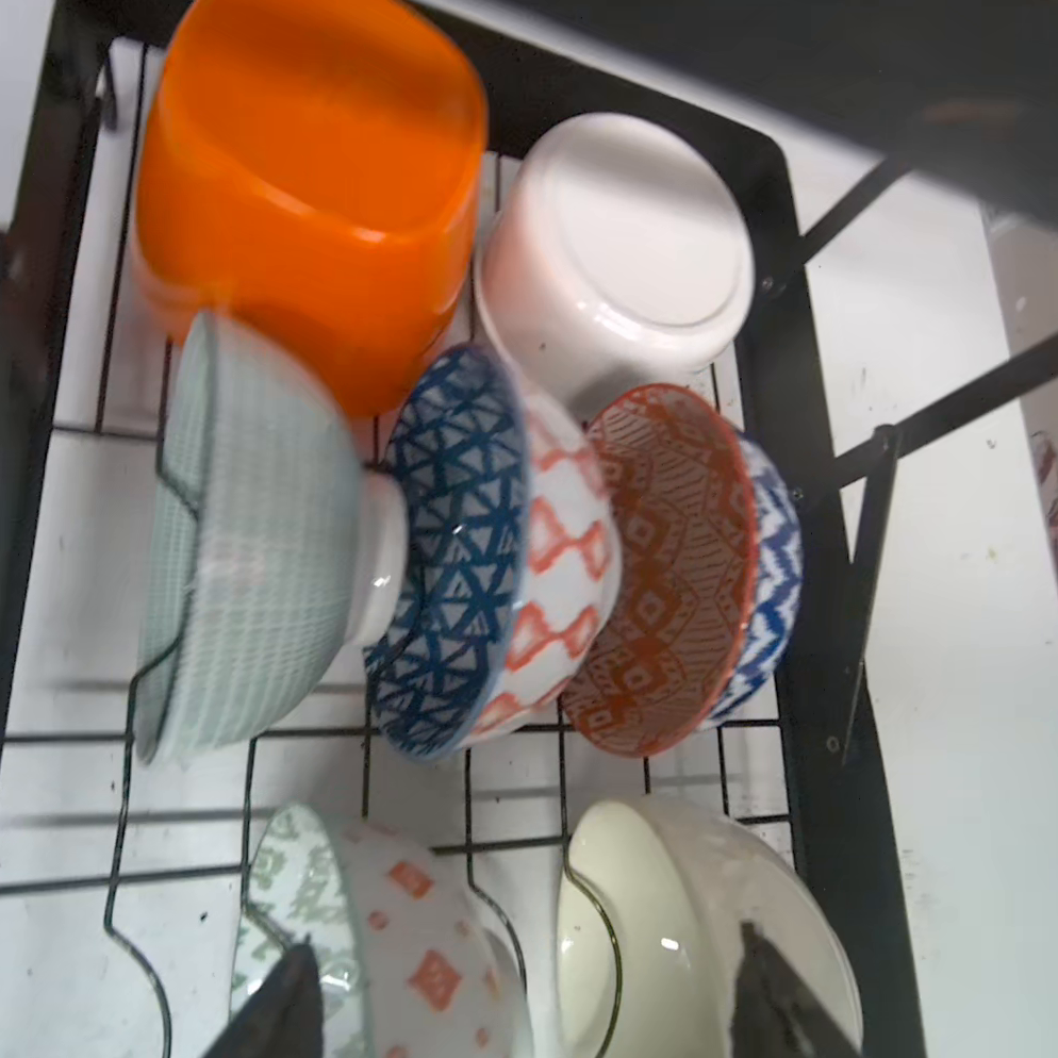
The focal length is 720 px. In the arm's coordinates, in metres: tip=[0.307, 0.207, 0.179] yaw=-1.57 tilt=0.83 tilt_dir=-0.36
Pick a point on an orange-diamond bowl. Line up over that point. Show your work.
Orange-diamond bowl: at (423, 990)
Where the gripper would land: (414, 907)
Error right in the picture ≈ 0.001 m
Error up in the picture ≈ -0.013 m
Picture right, in the arm's axes = (cos(yaw), sin(yaw)) = (cos(-1.57), sin(-1.57)) = (0.001, -1.000)
Picture up, in the arm's axes = (-sin(yaw), cos(yaw)) = (1.000, 0.001)
Move = error right × picture right + error up × picture up = 0.001 × (0.001, -1.000) + (-0.013) × (1.000, 0.001) = (-0.013, -0.001) m
New position = tip + move = (0.307, 0.207) + (-0.013, -0.001) = (0.294, 0.206) m
Length of the move = √((-0.013)² + (-0.001)²) = 0.013 m
Lined up to begin with (within 0.02 m)? 0.013 < 0.02, so yes
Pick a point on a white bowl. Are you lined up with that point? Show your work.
White bowl: at (622, 248)
Where the gripper would land: (414, 907)
Error right in the picture ≈ 0.074 m
Error up in the picture ≈ 0.201 m
Picture right, in the arm's axes = (cos(yaw), sin(yaw)) = (cos(-1.57), sin(-1.57)) = (0.001, -1.000)
Picture up, in the arm's axes = (-sin(yaw), cos(yaw)) = (1.000, 0.001)
Move = error right × picture right + error up × picture up = 0.074 × (0.001, -1.000) + 0.201 × (1.000, 0.001) = (0.201, -0.074) m
New position = tip + move = (0.307, 0.207) + (0.201, -0.074) = (0.508, 0.133) m
Length of the move = √(0.201² + (-0.074)²) = 0.214 m
Lined up (within 0.02 m)? 0.214 ≥ 0.02, so no
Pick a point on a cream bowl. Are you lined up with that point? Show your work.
Cream bowl: at (667, 990)
Where the gripper would land: (414, 907)
Error right in the picture ≈ 0.096 m
Error up in the picture ≈ -0.034 m
Picture right, in the arm's axes = (cos(yaw), sin(yaw)) = (cos(-1.57), sin(-1.57)) = (0.001, -1.000)
Picture up, in the arm's axes = (-sin(yaw), cos(yaw)) = (1.000, 0.001)
Move = error right × picture right + error up × picture up = 0.096 × (0.001, -1.000) + (-0.034) × (1.000, 0.001) = (-0.034, -0.096) m
New position = tip + move = (0.307, 0.207) + (-0.034, -0.096) = (0.273, 0.111) m
Length of the move = √((-0.034)² + (-0.096)²) = 0.102 m
Lined up (within 0.02 m)? 0.102 ≥ 0.02, so no
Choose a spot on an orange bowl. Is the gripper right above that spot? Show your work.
Orange bowl: at (302, 170)
Where the gripper would land: (414, 907)
Error right in the picture ≈ -0.037 m
Error up in the picture ≈ 0.172 m
Picture right, in the arm's axes = (cos(yaw), sin(yaw)) = (cos(-1.57), sin(-1.57)) = (0.001, -1.000)
Picture up, in the arm's axes = (-sin(yaw), cos(yaw)) = (1.000, 0.001)
Move = error right × picture right + error up × picture up = -0.037 × (0.001, -1.000) + 0.172 × (1.000, 0.001) = (0.172, 0.037) m
New position = tip + move = (0.307, 0.207) + (0.172, 0.037) = (0.479, 0.244) m
Length of the move = √(0.172² + 0.037²) = 0.176 m
Lined up (within 0.02 m)? 0.176 ≥ 0.02, so no
